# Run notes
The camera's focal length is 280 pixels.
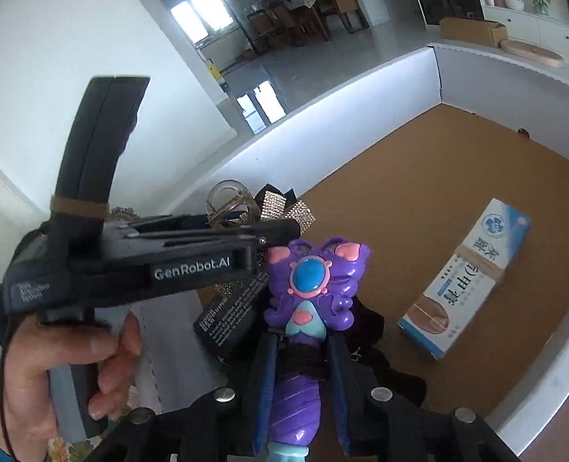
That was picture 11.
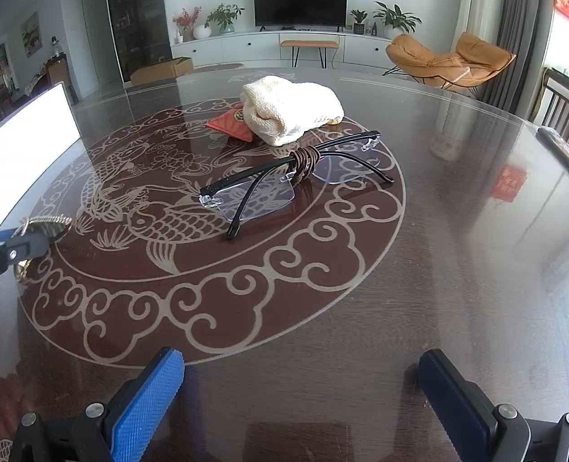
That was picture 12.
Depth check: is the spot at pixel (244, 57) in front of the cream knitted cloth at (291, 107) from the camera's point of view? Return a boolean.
False
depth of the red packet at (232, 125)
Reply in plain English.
The depth of the red packet at (232, 125) is 228mm.
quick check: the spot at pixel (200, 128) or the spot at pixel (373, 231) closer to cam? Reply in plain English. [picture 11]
Of the two, the spot at pixel (200, 128) and the spot at pixel (373, 231), the one nearest the camera is the spot at pixel (373, 231).
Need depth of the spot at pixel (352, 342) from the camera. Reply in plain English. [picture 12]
The z-distance from the camera to the spot at pixel (352, 342) is 104mm.
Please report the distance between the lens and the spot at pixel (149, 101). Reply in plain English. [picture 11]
The estimated depth of the spot at pixel (149, 101) from the camera is 1448mm.
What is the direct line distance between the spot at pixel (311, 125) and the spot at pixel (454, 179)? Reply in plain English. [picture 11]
The vector from the spot at pixel (311, 125) to the spot at pixel (454, 179) has a length of 163mm.
